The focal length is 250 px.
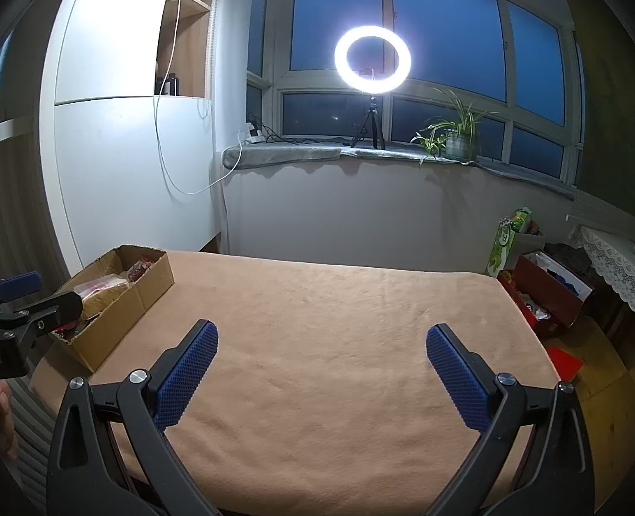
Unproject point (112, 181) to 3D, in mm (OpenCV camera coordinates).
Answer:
(-446, -161, 397)

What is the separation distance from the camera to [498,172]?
0.704m

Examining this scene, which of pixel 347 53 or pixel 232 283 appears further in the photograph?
pixel 347 53

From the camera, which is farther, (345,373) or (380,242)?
(380,242)

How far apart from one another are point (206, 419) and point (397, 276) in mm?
392

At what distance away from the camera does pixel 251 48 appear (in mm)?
1043

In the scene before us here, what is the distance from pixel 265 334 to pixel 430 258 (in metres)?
0.757

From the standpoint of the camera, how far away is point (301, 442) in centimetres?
19.8

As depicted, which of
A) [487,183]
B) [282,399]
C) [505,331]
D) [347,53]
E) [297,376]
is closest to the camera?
[282,399]

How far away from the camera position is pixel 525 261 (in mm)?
634

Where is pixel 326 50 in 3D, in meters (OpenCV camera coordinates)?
(0.051, -1.247, 1.147)

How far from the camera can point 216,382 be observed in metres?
0.254

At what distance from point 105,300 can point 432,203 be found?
3.057 feet

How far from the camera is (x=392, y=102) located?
4.142 feet

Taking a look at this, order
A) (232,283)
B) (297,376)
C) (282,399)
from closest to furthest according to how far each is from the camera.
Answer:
1. (282,399)
2. (297,376)
3. (232,283)

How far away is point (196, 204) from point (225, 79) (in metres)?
0.508

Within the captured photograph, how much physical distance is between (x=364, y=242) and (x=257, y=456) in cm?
78.9

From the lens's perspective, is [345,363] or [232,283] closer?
[345,363]

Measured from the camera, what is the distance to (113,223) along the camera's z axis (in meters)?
0.422

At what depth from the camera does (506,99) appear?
1.083 metres

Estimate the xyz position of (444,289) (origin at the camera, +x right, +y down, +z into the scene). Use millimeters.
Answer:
(233, 58, 423)

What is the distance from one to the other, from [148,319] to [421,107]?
163.6 centimetres

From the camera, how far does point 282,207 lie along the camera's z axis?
880mm
